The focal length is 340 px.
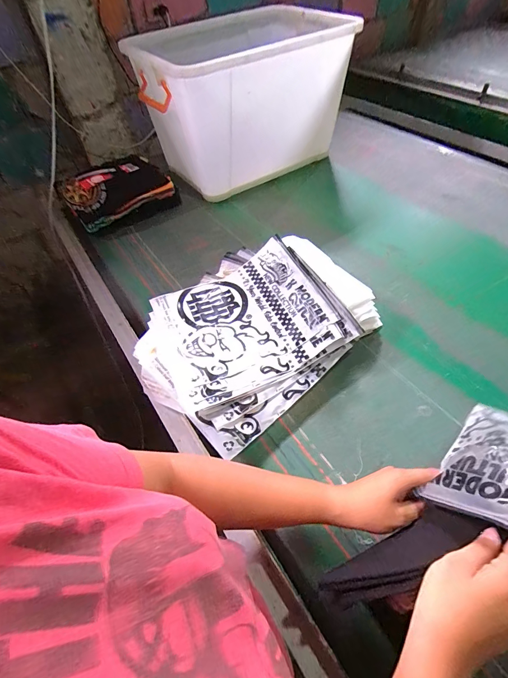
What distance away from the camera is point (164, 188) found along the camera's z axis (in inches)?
40.22

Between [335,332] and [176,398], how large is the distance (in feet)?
0.990

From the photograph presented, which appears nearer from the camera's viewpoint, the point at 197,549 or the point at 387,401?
the point at 197,549

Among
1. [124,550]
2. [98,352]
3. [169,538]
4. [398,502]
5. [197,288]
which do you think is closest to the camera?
[124,550]

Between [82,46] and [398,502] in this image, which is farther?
[82,46]

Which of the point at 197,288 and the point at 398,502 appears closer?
the point at 398,502

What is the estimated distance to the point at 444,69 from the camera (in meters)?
2.009

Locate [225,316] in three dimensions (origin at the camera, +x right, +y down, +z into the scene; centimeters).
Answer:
(-5.8, -4.7, 70.0)

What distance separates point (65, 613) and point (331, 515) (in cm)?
28.2

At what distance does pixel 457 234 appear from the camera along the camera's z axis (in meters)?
0.912

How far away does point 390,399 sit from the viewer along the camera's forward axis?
0.602 meters

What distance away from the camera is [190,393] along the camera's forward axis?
1.856 feet

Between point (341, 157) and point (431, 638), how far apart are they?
4.253 feet

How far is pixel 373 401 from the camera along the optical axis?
60.1cm

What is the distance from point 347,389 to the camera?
616mm

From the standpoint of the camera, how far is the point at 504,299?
751 millimetres

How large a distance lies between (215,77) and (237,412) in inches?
33.43

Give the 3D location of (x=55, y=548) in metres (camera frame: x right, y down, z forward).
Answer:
(-0.114, 0.120, 0.195)

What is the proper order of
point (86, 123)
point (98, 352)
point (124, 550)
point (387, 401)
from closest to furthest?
1. point (124, 550)
2. point (387, 401)
3. point (98, 352)
4. point (86, 123)

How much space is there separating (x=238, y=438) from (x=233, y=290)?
13.11 inches

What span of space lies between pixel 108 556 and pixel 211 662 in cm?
9.7

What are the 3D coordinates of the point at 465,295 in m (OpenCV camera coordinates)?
(0.472, -0.097, 0.759)

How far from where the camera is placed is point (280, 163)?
137.7 cm
